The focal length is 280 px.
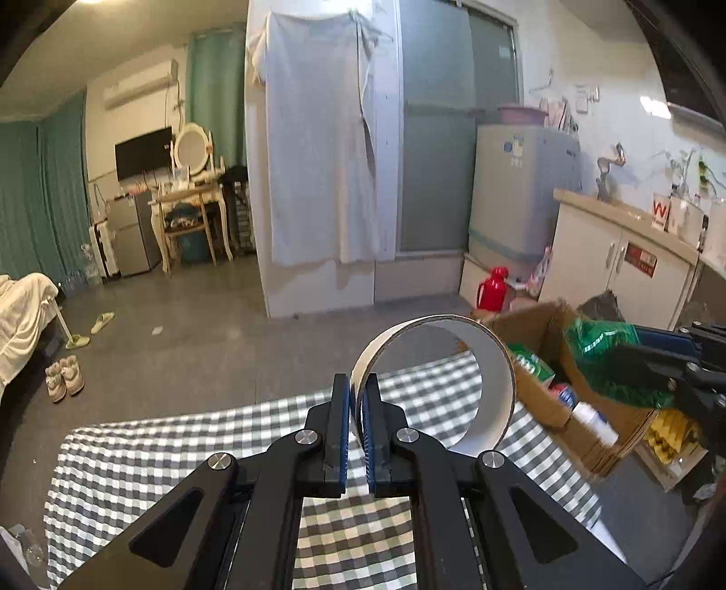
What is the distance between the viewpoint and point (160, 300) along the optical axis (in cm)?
173.0

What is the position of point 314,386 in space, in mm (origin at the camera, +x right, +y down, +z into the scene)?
(-149, 296, 1070)

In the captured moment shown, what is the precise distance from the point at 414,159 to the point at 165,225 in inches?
79.94

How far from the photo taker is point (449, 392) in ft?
0.945

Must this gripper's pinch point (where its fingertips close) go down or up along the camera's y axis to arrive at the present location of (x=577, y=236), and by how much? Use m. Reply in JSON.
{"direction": "up", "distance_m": 0.348}

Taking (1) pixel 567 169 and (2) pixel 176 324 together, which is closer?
(1) pixel 567 169

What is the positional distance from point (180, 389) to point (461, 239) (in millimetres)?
1695

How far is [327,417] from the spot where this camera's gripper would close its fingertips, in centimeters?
4.4

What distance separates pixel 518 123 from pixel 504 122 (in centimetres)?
11.0

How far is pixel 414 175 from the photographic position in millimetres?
1327

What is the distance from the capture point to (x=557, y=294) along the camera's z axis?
103.2 cm

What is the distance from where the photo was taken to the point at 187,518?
0.145 feet

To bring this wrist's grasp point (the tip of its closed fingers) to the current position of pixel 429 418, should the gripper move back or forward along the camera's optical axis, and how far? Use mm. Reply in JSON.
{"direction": "forward", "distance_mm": 133}

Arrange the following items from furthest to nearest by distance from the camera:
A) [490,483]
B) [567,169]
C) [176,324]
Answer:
[176,324] → [567,169] → [490,483]

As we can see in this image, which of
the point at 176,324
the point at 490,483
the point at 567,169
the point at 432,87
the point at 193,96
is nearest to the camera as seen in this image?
the point at 490,483

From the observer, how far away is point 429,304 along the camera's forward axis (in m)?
1.598

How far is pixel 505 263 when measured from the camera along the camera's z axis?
1246mm

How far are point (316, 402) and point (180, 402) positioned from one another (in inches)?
38.81

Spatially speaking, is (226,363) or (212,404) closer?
(212,404)

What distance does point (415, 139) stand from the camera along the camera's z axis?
1225mm

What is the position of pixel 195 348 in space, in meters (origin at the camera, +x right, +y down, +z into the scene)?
(-0.794, 0.188, 1.258)

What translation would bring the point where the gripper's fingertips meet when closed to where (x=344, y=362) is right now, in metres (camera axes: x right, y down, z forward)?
(-0.032, 0.186, 1.057)

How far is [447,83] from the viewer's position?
107.8cm

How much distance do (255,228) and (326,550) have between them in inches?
50.25

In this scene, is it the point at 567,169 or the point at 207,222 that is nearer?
the point at 567,169

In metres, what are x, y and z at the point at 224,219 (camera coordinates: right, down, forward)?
(-1.094, -0.789, 2.141)

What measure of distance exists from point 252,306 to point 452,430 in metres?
1.536
